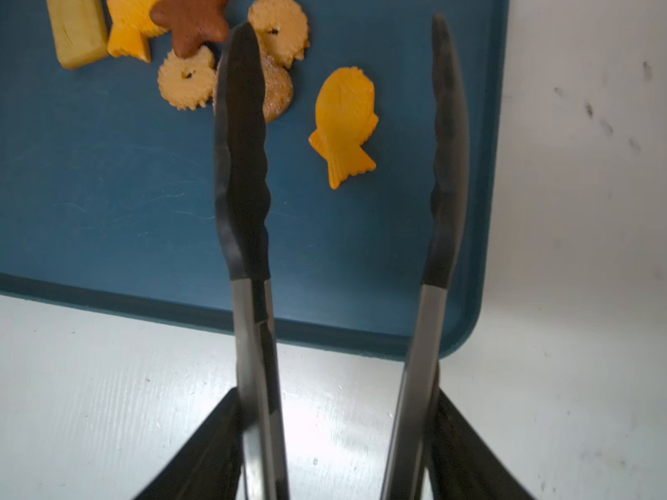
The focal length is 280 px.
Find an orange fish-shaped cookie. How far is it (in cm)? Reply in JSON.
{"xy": [346, 120], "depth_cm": 16.7}
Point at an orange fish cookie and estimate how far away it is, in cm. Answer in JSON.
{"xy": [133, 30], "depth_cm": 18.4}
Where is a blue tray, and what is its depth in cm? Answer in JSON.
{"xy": [68, 206], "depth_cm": 19.5}
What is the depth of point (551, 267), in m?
0.166
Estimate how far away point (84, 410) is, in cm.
19.1
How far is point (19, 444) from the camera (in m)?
0.195
